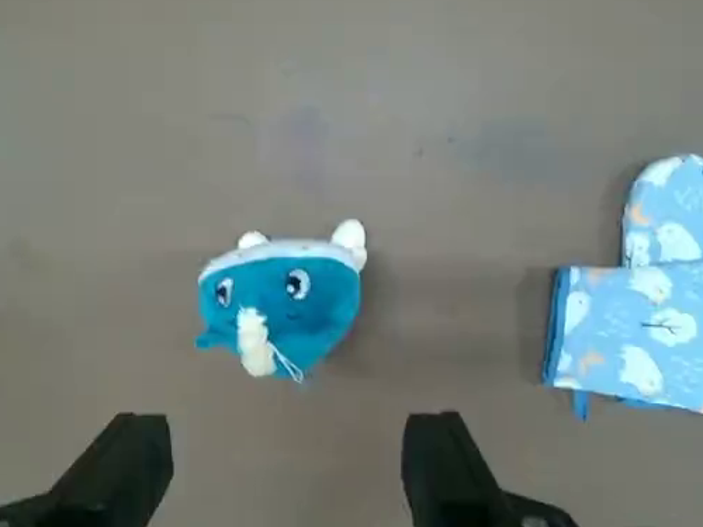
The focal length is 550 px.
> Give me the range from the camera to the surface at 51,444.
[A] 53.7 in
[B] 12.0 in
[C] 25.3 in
C
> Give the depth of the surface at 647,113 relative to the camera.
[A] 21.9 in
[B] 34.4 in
A
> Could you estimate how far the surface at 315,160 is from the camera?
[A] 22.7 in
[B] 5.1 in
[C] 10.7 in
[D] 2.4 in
A
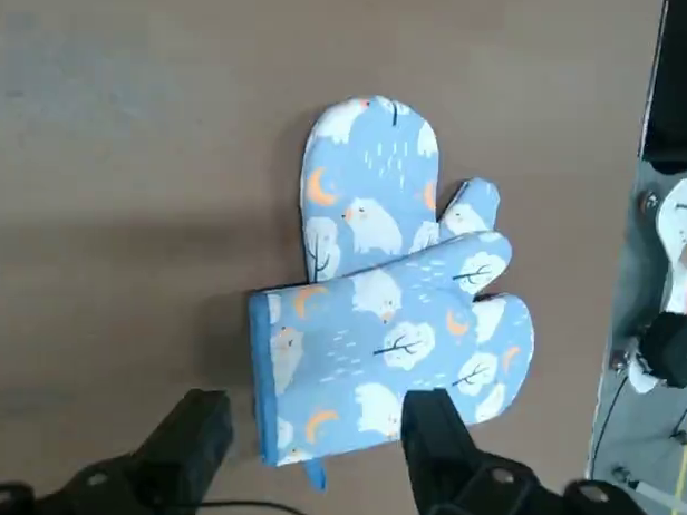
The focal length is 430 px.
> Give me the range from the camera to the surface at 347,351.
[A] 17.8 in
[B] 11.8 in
B
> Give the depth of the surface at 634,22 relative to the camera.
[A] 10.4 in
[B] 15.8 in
B
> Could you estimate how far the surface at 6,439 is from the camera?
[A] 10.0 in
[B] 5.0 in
A
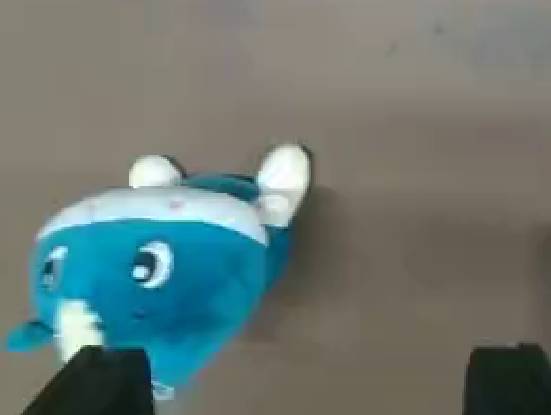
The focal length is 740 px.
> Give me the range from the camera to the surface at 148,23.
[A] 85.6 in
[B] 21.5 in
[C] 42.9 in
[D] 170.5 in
B
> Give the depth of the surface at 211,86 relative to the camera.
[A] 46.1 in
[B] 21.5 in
B
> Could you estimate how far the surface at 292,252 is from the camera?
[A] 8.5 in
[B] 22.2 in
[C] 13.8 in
B
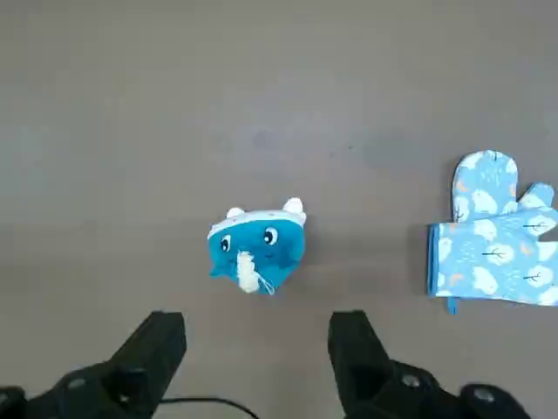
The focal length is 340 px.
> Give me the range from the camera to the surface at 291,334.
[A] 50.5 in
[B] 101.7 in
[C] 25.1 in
C
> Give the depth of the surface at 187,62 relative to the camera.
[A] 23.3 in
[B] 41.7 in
A
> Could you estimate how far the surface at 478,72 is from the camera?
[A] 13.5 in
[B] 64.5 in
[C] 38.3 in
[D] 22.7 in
D
